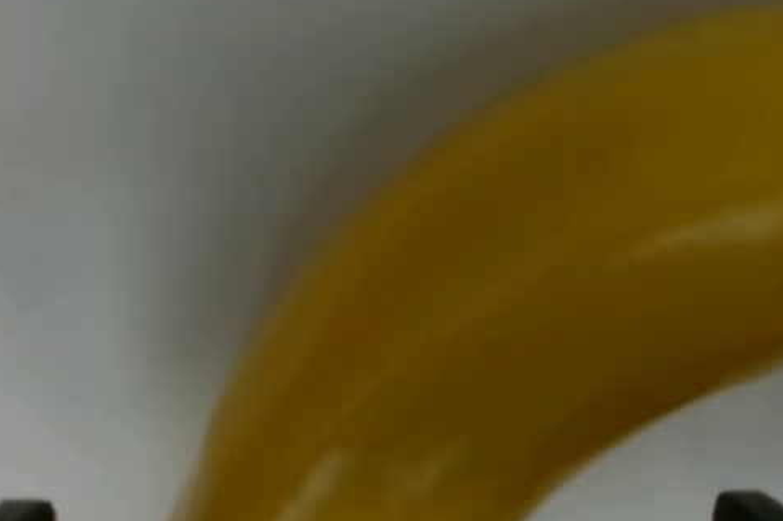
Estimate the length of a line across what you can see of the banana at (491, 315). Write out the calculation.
True size ≈ 3.7 cm
Edge pixels: (390, 184), (598, 453)
Size in the image = sqrt((598 - 390)^2 + (453 - 184)^2) = 340 px
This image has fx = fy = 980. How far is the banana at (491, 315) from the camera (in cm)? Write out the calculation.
Distance from the camera = focal length * true size / size in the image = 980 * 3.7 / 340 = 10.7 cm
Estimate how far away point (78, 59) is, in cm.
11.5
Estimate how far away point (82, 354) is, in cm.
13.6
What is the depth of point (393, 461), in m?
0.10
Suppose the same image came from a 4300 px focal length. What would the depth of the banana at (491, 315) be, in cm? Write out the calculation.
Distance from the camera = focal length * true size / size in the image = 4300 * 3.7 / 340 = 46.8 cm
